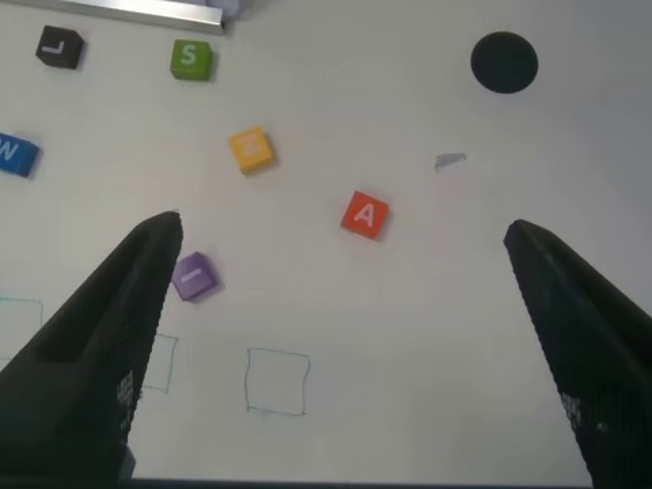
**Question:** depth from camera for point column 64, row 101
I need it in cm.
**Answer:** approx. 38cm

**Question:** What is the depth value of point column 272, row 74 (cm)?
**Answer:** approx. 39cm

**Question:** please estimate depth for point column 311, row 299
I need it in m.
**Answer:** approx. 0.36m

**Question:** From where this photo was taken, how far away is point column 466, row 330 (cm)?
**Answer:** approx. 36cm

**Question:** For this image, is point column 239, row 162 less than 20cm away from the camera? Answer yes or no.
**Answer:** no

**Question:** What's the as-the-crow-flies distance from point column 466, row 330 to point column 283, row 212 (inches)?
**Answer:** approx. 7in

